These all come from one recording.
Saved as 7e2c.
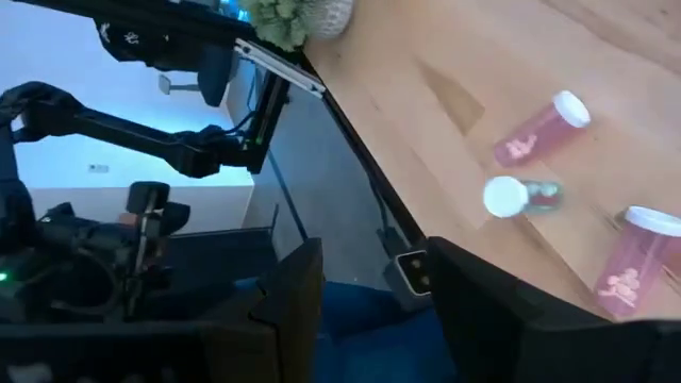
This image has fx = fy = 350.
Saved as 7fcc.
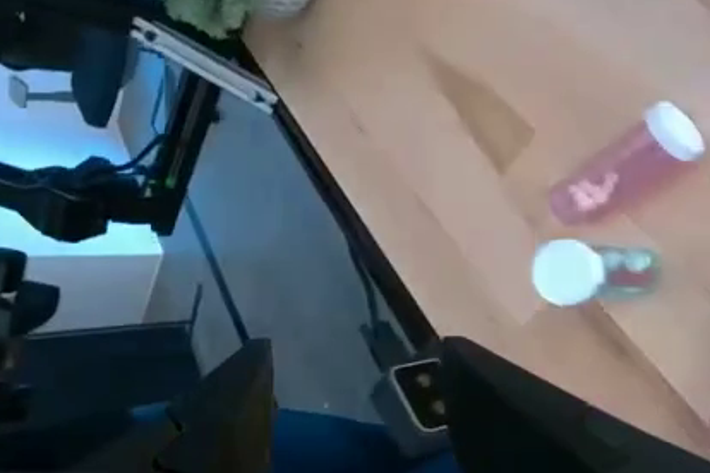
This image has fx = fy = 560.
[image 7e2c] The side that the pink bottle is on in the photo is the right.
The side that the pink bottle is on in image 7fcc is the right.
